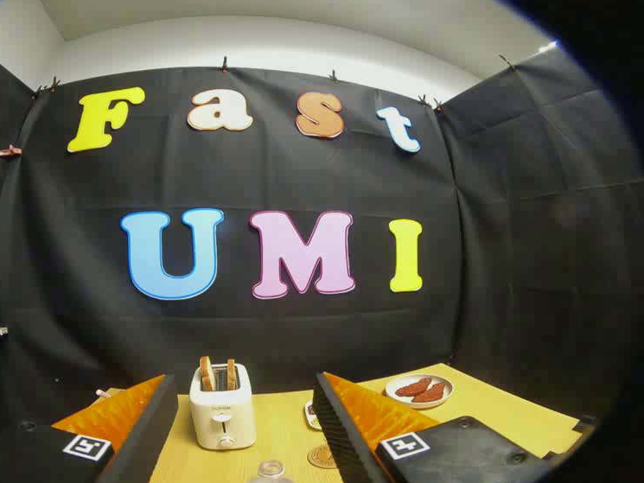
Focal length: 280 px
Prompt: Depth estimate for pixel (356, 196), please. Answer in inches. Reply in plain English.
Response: Along the camera's viewing axis, pixel (356, 196) is 40.1 in out.

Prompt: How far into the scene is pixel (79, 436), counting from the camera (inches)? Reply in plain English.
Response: Pixel (79, 436) has a depth from the camera of 1.7 in.

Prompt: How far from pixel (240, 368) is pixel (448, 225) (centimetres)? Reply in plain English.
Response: The direct distance between pixel (448, 225) and pixel (240, 368) works out to 108.7 cm.

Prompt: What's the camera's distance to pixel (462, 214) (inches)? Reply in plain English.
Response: The depth of pixel (462, 214) is 50.2 in.

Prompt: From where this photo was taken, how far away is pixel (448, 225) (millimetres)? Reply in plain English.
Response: Along the camera's viewing axis, pixel (448, 225) is 1218 mm out.

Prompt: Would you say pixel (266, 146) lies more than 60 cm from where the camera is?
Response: yes

